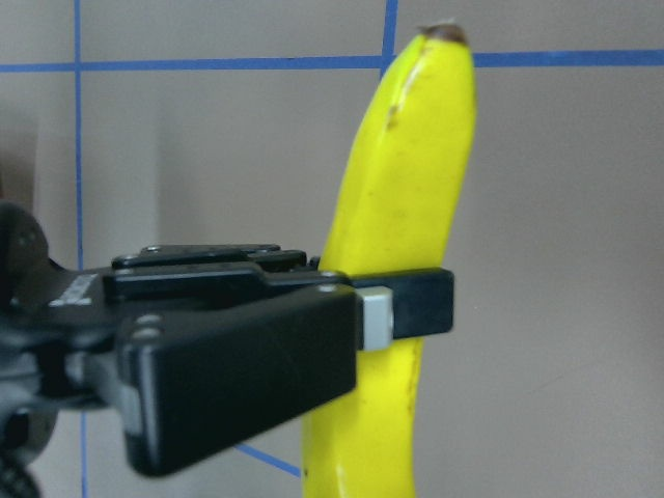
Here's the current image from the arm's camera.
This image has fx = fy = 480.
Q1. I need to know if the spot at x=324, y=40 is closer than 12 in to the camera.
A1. no

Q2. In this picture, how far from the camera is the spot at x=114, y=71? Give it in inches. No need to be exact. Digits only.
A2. 21

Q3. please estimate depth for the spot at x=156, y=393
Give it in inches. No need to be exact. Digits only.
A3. 4

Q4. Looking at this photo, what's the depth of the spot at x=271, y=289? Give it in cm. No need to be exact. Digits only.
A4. 13

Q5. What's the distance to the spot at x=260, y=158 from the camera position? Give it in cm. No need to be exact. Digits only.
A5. 46

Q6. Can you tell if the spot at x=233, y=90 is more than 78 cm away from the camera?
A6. no

